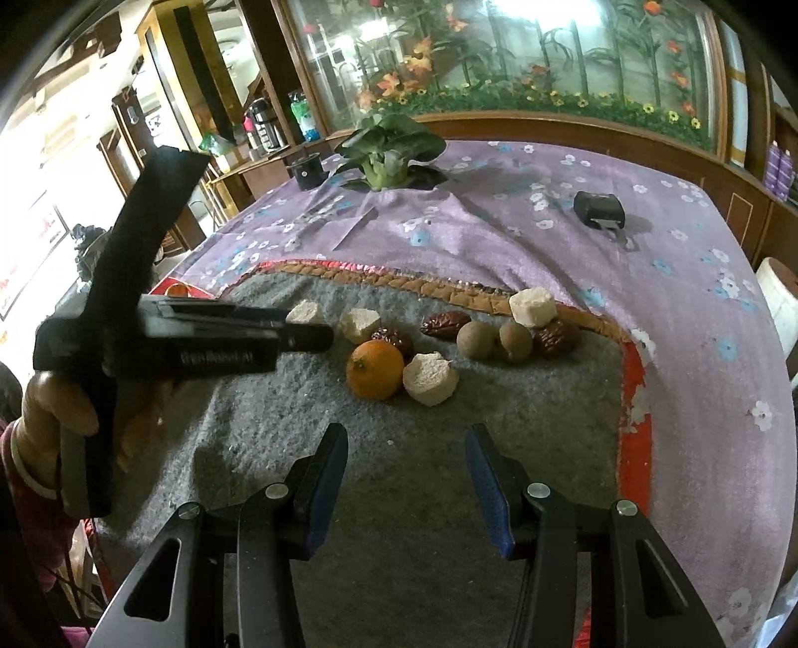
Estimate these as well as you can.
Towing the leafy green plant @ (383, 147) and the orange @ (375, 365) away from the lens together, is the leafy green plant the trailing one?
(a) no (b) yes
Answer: a
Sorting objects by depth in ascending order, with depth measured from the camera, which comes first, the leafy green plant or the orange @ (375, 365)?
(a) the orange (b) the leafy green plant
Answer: a
